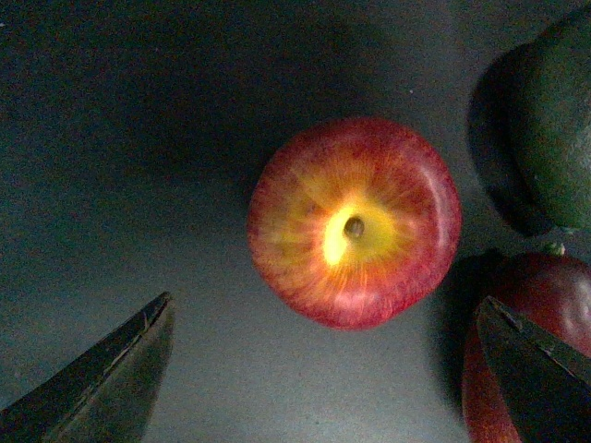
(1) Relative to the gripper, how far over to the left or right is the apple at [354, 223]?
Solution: right: 1.1 centimetres
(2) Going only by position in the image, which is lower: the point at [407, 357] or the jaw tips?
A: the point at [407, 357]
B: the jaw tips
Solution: A
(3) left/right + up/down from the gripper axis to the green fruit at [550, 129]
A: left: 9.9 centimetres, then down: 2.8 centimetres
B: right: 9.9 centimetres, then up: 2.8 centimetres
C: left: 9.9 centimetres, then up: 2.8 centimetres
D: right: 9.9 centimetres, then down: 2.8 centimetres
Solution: B
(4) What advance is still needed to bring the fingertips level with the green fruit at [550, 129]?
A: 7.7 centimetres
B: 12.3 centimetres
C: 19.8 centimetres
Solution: A
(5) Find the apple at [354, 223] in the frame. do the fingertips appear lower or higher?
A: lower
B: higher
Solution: A
